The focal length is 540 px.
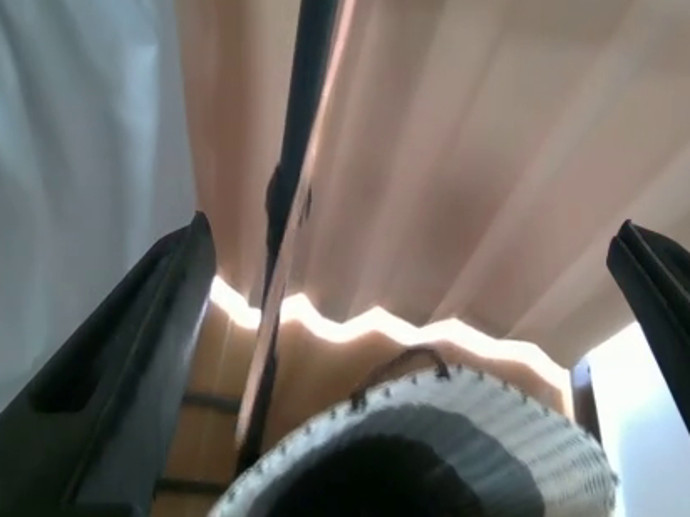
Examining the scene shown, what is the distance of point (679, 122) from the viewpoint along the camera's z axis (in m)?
0.685

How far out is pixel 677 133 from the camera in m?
0.695

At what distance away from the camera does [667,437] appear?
3.045ft

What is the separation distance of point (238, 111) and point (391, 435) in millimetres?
584

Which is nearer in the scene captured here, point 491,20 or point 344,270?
point 491,20

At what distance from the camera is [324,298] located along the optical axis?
1202 mm

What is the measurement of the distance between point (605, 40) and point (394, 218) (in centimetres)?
44.7

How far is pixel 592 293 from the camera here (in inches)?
39.97

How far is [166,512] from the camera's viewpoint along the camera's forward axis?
930 mm

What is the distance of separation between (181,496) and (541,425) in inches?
24.25

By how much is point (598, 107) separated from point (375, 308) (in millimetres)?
653

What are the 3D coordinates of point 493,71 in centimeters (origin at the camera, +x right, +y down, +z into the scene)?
(19.2, -24.2, 69.3)

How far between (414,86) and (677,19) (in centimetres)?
31.3

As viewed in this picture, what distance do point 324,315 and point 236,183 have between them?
392 mm

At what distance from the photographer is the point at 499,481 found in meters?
0.856

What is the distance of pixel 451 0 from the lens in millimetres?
608

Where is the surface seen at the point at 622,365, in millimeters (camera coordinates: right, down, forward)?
(567, 220, 1071)

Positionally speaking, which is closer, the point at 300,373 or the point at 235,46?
the point at 235,46

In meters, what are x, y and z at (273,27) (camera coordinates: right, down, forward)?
(-0.083, -0.275, 0.655)

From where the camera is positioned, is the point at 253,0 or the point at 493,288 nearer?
the point at 253,0

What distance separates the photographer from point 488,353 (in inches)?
47.83
